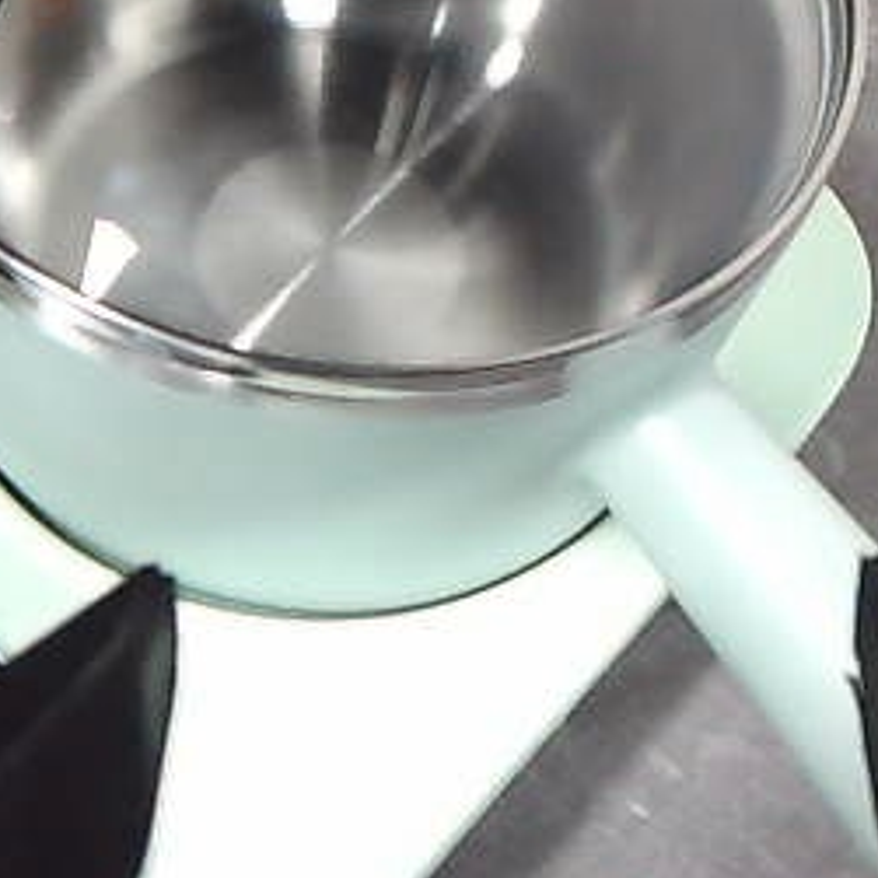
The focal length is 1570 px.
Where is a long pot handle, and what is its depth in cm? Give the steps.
Position in the image: (746, 536)
Endpoints: (728, 664), (877, 553)
Apparent span = √((877 − 728)² + (664 − 553)²) = 186 px
Real span ≈ 2.7 cm
Depth = focal length × real span ÷ apparent span = 1570 × 2.7 ÷ 186 = 22.8 cm
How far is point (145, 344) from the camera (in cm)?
20.0
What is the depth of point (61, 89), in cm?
26.7
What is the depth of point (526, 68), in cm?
28.2
